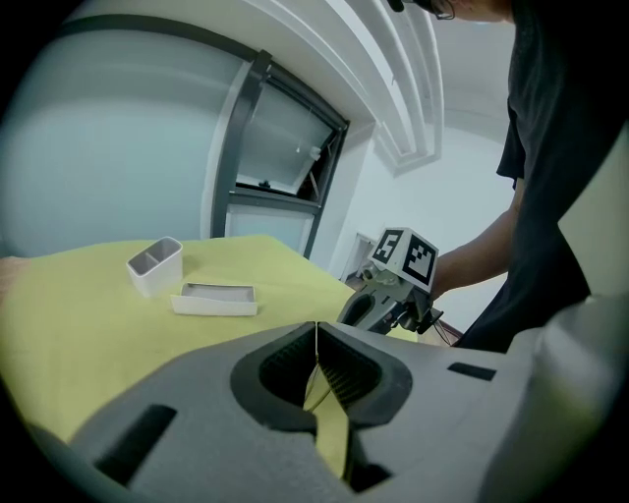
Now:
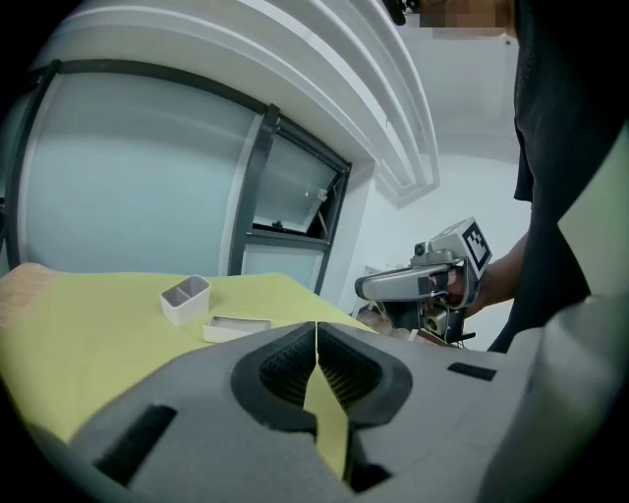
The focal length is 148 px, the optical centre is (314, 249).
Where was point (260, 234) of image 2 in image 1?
[245, 193]
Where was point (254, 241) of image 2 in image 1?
[237, 201]
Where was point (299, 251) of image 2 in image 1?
[287, 213]
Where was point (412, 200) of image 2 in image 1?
[410, 170]
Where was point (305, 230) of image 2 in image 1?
[294, 191]
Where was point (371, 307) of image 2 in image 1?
[358, 274]
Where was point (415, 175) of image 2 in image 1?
[416, 143]
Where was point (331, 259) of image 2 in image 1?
[322, 223]
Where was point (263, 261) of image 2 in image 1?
[249, 223]
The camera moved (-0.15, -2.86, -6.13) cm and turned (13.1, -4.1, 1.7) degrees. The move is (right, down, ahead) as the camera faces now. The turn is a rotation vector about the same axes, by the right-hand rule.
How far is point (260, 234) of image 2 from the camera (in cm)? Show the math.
In image 1: (245, 193)
Lens distortion: small
Corrected for the turn = (245, 193) rotated by (-13.1, 4.1, -1.7) degrees = (260, 232)
Disparity in y = 232 - 234 = -2 px, too small to triangulate
Depth ≈ 97.3 cm
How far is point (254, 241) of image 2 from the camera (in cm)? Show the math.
In image 1: (237, 201)
Lens distortion: too large to triangulate
Depth ≈ 95.7 cm
